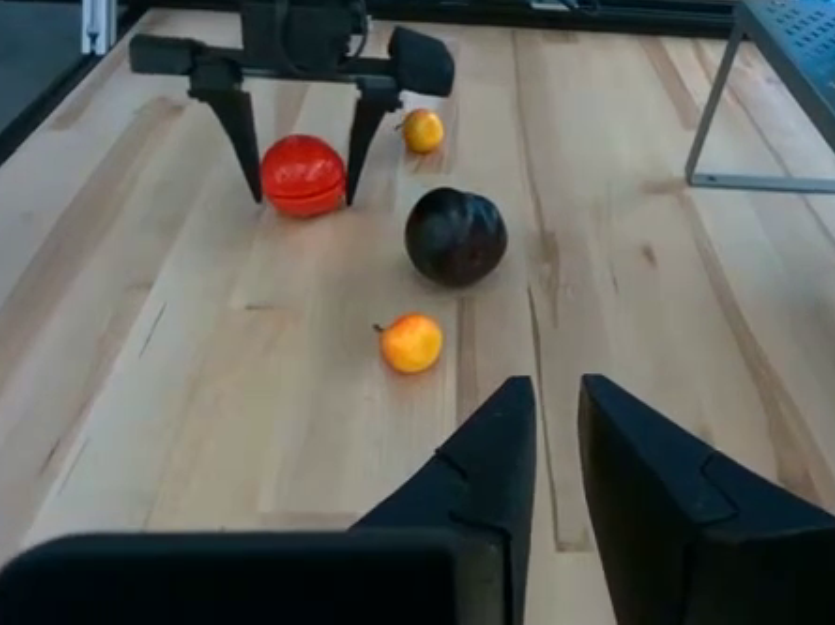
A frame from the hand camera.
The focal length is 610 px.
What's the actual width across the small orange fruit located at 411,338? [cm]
About 3.1 cm across.
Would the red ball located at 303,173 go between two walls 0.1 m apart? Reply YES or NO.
YES
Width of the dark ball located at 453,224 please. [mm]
About 57 mm.
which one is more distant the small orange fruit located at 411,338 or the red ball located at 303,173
Farther: the red ball
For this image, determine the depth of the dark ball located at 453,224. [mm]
Somewhere near 342 mm.
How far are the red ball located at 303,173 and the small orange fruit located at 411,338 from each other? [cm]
About 14.6 cm apart.
